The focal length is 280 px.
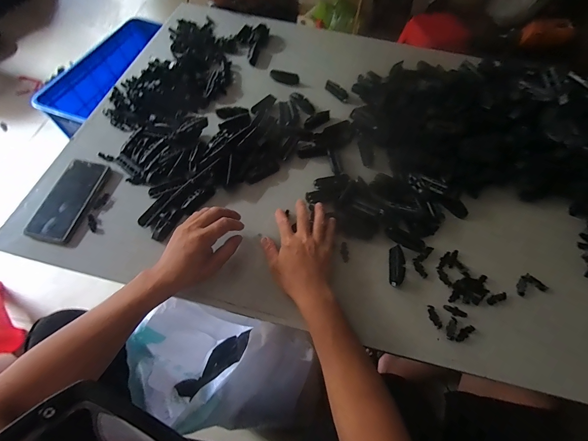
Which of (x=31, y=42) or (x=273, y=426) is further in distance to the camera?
(x=31, y=42)

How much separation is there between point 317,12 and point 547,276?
1550 mm

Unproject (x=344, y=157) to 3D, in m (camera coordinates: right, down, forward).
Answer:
(0.104, -0.129, 0.583)

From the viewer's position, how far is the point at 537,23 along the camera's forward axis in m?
1.379

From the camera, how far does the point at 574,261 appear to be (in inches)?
19.80

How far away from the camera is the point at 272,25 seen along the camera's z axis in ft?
2.452

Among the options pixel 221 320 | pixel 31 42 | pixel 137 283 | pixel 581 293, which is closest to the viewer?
pixel 137 283

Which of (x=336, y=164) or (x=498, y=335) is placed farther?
(x=336, y=164)

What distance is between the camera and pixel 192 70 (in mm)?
669

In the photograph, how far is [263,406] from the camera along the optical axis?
72.1 cm

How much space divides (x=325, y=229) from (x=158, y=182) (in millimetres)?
319

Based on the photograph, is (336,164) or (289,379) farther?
(289,379)

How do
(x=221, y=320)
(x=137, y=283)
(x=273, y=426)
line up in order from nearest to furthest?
(x=137, y=283), (x=221, y=320), (x=273, y=426)

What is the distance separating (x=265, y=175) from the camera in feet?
1.837

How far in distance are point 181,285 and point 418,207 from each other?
42.1 centimetres

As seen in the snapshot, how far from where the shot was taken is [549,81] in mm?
548

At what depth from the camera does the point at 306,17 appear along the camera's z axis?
1.558 meters

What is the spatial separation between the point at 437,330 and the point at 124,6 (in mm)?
2350

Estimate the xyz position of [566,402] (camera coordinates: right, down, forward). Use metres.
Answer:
(0.410, 0.274, 0.427)

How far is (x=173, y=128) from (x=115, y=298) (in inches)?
13.62

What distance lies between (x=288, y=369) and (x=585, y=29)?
2.122 meters

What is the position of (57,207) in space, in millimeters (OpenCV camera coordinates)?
(-412, -23, 494)

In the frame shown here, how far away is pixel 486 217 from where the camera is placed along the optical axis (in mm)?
541
